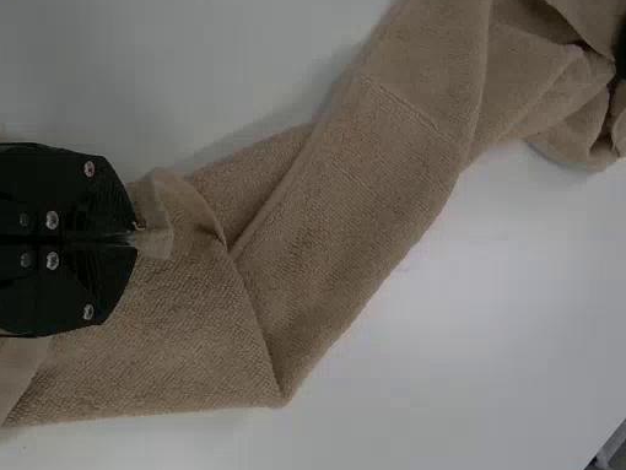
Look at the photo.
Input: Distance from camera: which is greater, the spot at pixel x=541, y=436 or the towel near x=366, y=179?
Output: The spot at pixel x=541, y=436 is the farther one.
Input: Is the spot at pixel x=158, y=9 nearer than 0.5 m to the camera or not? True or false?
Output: true
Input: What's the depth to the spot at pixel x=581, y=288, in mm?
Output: 464 mm, roughly.
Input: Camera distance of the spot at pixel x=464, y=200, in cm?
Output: It's about 36.8 cm away.
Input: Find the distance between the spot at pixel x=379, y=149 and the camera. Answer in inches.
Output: Somewhere near 11.8 in.
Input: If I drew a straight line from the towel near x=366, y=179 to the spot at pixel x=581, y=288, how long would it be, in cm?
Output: Around 28.9 cm, point to point.
